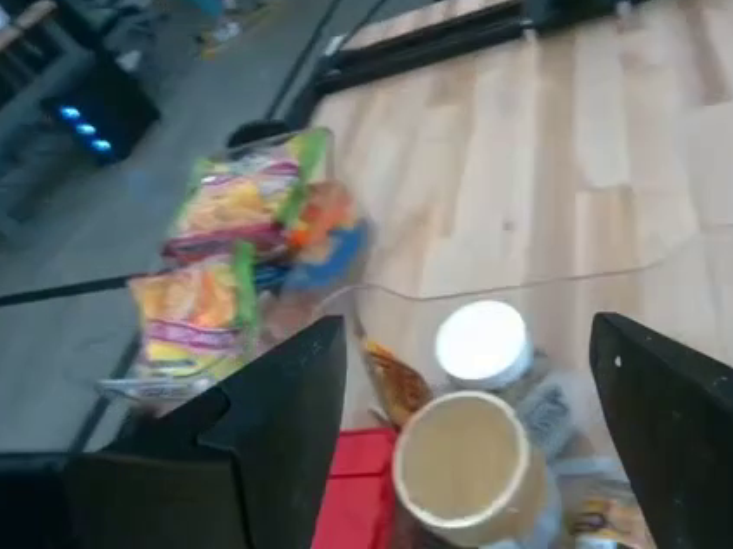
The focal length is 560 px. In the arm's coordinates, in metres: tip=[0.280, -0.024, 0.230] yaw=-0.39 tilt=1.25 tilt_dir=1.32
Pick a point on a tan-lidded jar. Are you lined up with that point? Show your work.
Tan-lidded jar: pixel (465, 466)
Spot straight below the gripper: below the image
Gap right in the image ≈ -0.047 m
Gap up in the image ≈ 0.047 m
Image right, in the arm's axes = (cos(yaw), sin(yaw)) = (cos(-0.39), sin(-0.39)) = (0.925, -0.380)
Image up, in the arm's axes = (-sin(yaw), cos(yaw)) = (0.380, 0.925)
Move = gap right × image right + gap up × image up = -0.047 × (0.925, -0.380) + 0.047 × (0.380, 0.925) = (-0.026, 0.061) m
New position = tip + move = (0.280, -0.024) + (-0.026, 0.061) = (0.254, 0.037) m
Distance to move = √((-0.026)² + 0.061²) = 0.066 m
Lined up (within 0.02 m)? 0.066 ≥ 0.02, so no
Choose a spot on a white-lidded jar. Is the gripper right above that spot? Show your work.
White-lidded jar: pixel (482, 343)
Spot straight below the gripper: below the image
Gap right in the image ≈ -0.034 m
Gap up in the image ≈ 0.106 m
Image right, in the arm's axes = (cos(yaw), sin(yaw)) = (cos(-0.39), sin(-0.39)) = (0.925, -0.380)
Image up, in the arm's axes = (-sin(yaw), cos(yaw)) = (0.380, 0.925)
Move = gap right × image right + gap up × image up = -0.034 × (0.925, -0.380) + 0.106 × (0.380, 0.925) = (0.009, 0.111) m
New position = tip + move = (0.280, -0.024) + (0.009, 0.111) = (0.289, 0.087) m
Distance to move = √(0.009² + 0.111²) = 0.111 m
Lined up (within 0.02 m)? 0.111 ≥ 0.02, so no
